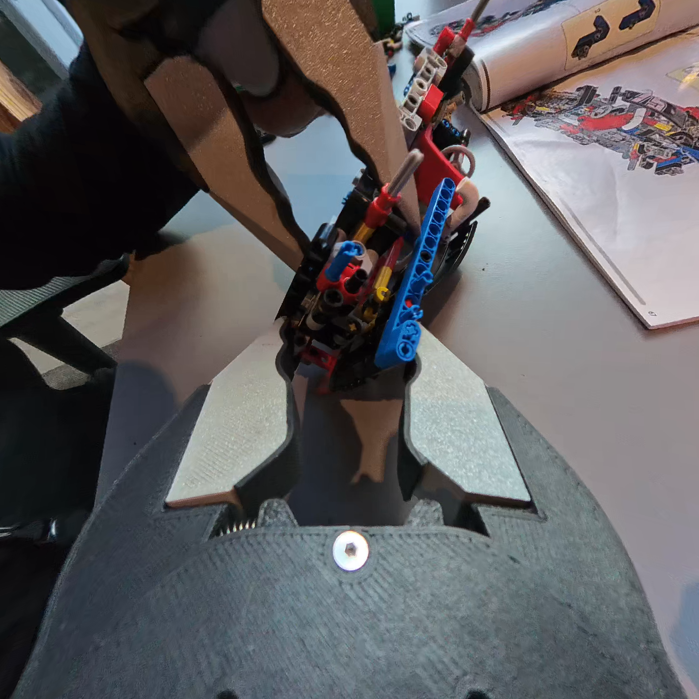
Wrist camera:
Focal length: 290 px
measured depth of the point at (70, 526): 22.2 centimeters
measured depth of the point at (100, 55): 10.8 centimeters
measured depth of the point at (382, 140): 10.7 centimeters
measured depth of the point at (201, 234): 30.5 centimeters
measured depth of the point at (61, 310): 38.6 centimeters
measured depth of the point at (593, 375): 14.9 centimeters
